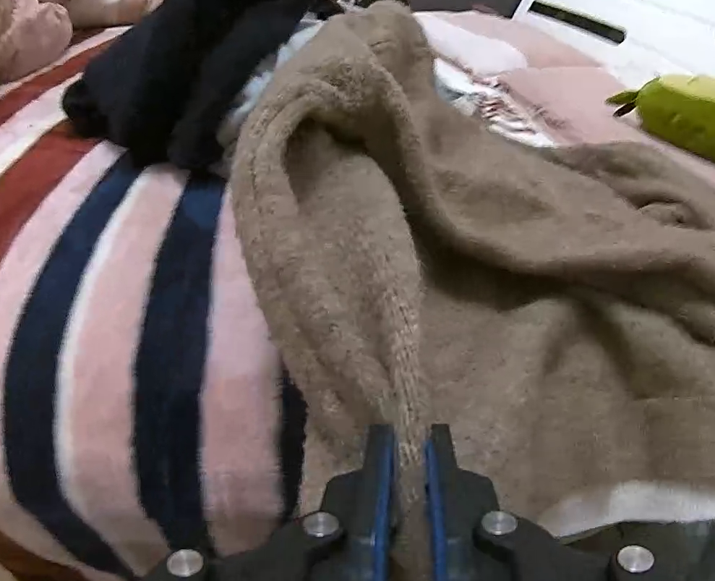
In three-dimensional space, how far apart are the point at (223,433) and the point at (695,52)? 118.3 centimeters
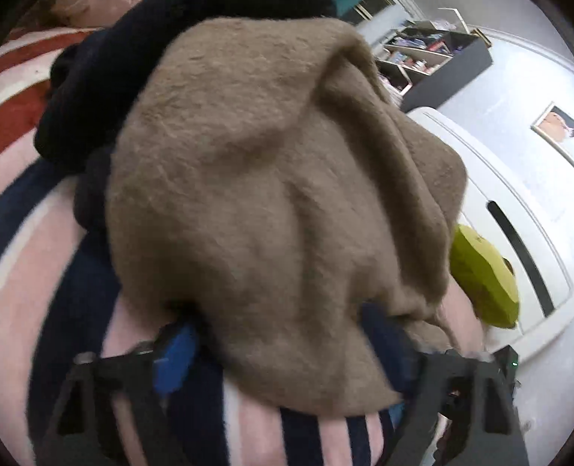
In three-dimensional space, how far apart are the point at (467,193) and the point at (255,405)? 110.1 centimeters
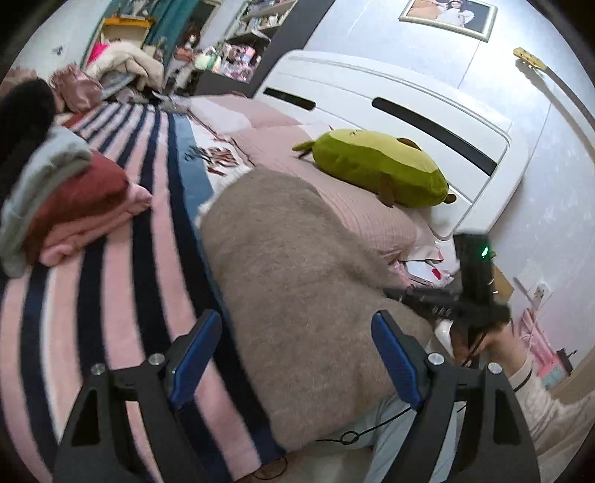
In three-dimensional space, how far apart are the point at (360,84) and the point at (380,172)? 62.9 centimeters
